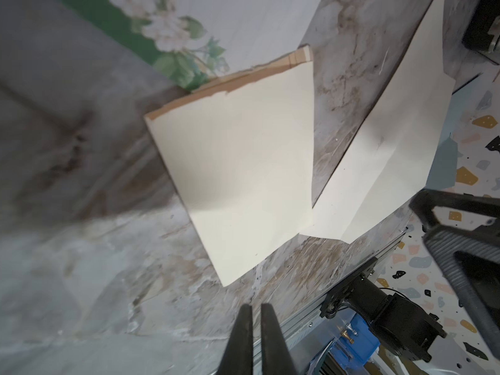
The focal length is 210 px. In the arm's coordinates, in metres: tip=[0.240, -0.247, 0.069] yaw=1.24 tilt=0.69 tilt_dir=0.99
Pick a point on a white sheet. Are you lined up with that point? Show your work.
White sheet: at (235, 141)
Spot straight below the gripper: (203, 240)
Gap right in the image ≈ 0.027 m
Gap up in the image ≈ 0.053 m
Image right, in the arm's axes = (cos(yaw), sin(yaw)) = (cos(1.24), sin(1.24)) = (0.325, 0.946)
Image up, in the arm's axes = (-sin(yaw), cos(yaw)) = (-0.946, 0.325)
Move = gap right × image right + gap up × image up = 0.027 × (0.325, 0.946) + 0.053 × (-0.946, 0.325) = (-0.041, 0.043) m
New position = tip + move = (0.240, -0.247) + (-0.041, 0.043) = (0.199, -0.204) m
Length of the move = √((-0.041)² + 0.043²) = 0.059 m
Lined up (within 0.02 m)? 0.059 ≥ 0.02, so no
